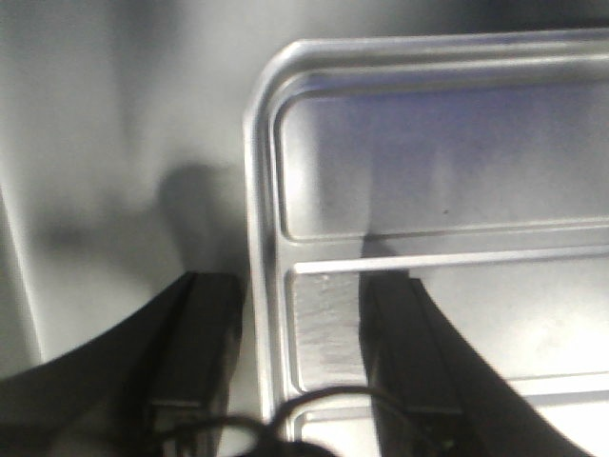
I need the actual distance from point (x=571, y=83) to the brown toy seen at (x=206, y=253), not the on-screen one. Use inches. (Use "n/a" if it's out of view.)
n/a

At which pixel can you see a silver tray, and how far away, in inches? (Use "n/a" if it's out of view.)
(x=428, y=162), 4.5 inches

